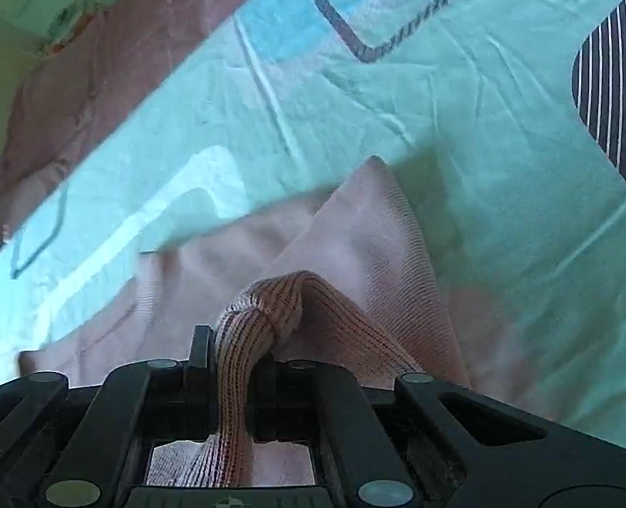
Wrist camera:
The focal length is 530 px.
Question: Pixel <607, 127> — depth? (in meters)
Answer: It's 0.195 meters away.

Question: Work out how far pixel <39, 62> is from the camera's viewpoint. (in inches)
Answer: That's 77.7 inches.

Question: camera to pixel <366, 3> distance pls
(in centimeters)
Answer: Roughly 31.6 centimeters from the viewpoint.

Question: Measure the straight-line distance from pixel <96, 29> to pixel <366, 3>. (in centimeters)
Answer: It comes to 169.5 centimeters.

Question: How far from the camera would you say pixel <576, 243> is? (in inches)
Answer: Estimated at 7.5 inches.

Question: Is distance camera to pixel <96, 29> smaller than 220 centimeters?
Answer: yes

